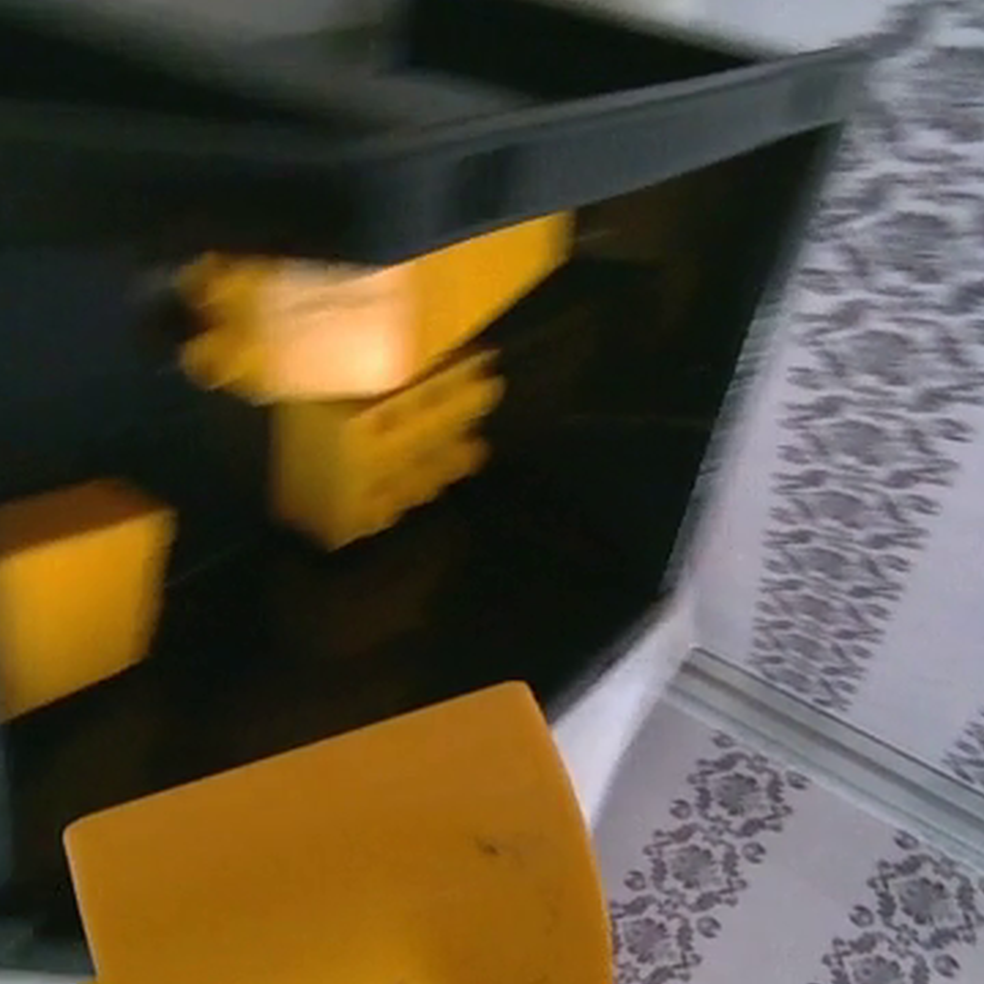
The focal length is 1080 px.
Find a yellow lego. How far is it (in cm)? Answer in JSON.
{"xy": [69, 561], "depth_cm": 17.0}
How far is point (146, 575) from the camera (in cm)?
18.8
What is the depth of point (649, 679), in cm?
66.9
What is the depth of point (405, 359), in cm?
19.3
